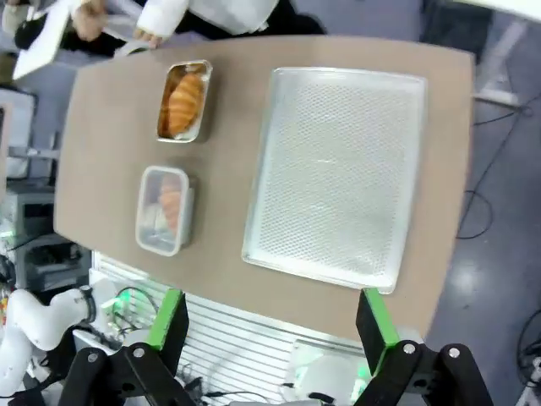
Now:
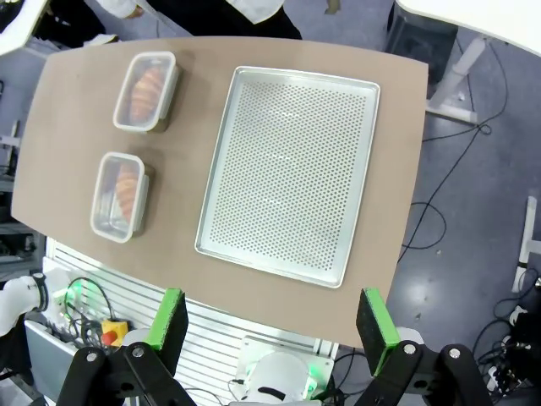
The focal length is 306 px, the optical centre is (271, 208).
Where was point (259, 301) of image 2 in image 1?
[311, 308]
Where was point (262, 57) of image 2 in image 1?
[299, 57]
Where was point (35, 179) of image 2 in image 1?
[76, 194]
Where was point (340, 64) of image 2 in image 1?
[380, 59]
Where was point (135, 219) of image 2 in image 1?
[182, 231]
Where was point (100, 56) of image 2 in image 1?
[132, 66]
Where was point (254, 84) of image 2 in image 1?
[293, 86]
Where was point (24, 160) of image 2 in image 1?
[65, 175]
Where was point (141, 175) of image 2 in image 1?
[186, 187]
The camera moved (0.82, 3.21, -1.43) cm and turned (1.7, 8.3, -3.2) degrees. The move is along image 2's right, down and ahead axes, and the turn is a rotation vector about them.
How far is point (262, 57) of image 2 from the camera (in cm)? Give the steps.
Match in image 1: (299, 57)
Lens distortion: too large to triangulate
Depth ≈ 61.2 cm
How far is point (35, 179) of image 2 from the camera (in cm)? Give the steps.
Match in image 1: (76, 194)
Lens distortion: too large to triangulate
Depth ≈ 77.5 cm
